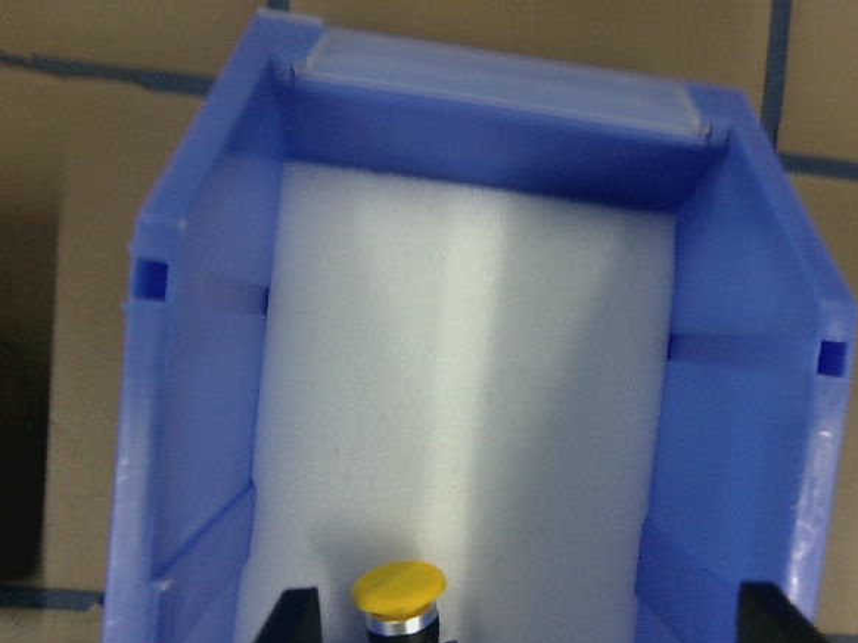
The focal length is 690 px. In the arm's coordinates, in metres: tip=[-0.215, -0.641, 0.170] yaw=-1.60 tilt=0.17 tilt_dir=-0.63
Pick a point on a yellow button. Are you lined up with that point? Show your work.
Yellow button: at (398, 590)
Where the gripper would land: (473, 495)
Gap right in the image ≈ -0.032 m
Gap up in the image ≈ -0.034 m
Image right, in the arm's axes = (cos(yaw), sin(yaw)) = (cos(-1.60), sin(-1.60)) = (-0.029, -1.000)
Image up, in the arm's axes = (-sin(yaw), cos(yaw)) = (1.000, -0.029)
Move = gap right × image right + gap up × image up = -0.032 × (-0.029, -1.000) + (-0.034) × (1.000, -0.029) = (-0.033, 0.033) m
New position = tip + move = (-0.215, -0.641) + (-0.033, 0.033) = (-0.248, -0.608) m
Distance to move = √((-0.033)² + 0.033²) = 0.047 m
Lined up (within 0.02 m)? 0.047 ≥ 0.02, so no
